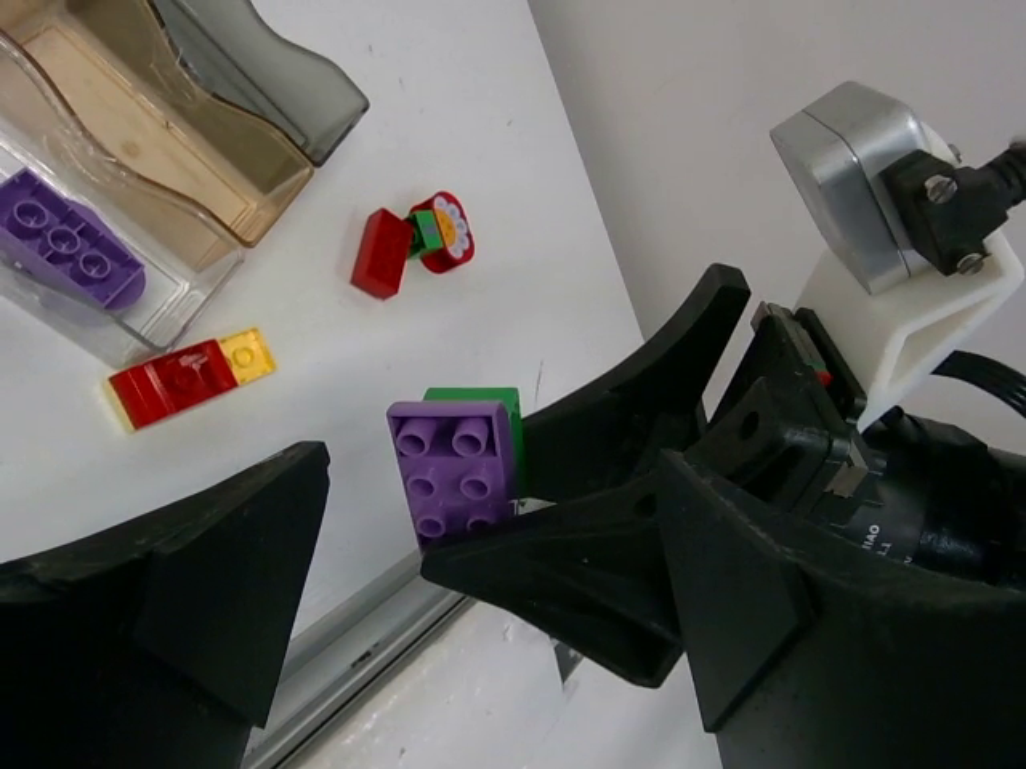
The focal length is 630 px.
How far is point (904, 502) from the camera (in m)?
0.172
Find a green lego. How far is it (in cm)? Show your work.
Location: (428, 241)
Edge pixels: (424, 210), (426, 252)
Size in the image = √((426 − 424)² + (252 − 210)²) = 42 px
Real size ≈ 3.5 cm
Depth = focal length × real size / size in the image = 630 × 3.5 / 42 = 52.5 cm
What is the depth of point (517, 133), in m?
0.682
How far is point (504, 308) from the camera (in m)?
0.612
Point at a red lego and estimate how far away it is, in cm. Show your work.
Location: (387, 241)
Edge pixels: (372, 293), (394, 214)
Size in the image = √((394 − 372)² + (293 − 214)²) = 82 px
Real size ≈ 6.6 cm
Depth = focal length × real size / size in the image = 630 × 6.6 / 82 = 50.7 cm
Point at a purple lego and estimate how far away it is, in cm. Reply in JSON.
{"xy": [55, 239], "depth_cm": 29.9}
